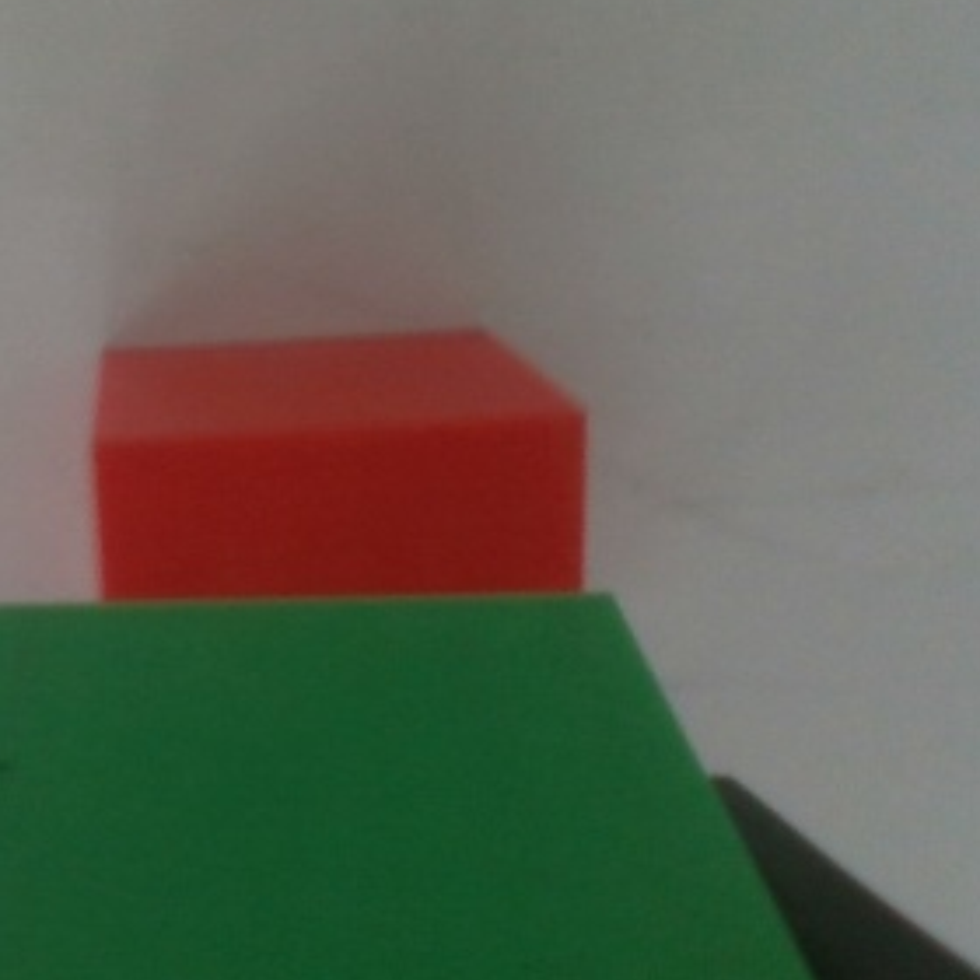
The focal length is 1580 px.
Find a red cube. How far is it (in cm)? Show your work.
Location: (337, 463)
Edge pixels: (92, 469), (585, 459)
Size in the image = √((585 − 92)² + (469 − 459)²) = 493 px
Actual size ≈ 5.3 cm
Depth = focal length × actual size ÷ size in the image = 1580 × 5.3 ÷ 493 = 17.0 cm
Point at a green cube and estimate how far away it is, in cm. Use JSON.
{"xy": [327, 869], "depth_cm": 9.0}
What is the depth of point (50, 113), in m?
0.19
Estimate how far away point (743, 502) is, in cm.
21.5
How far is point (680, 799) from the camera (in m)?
0.10
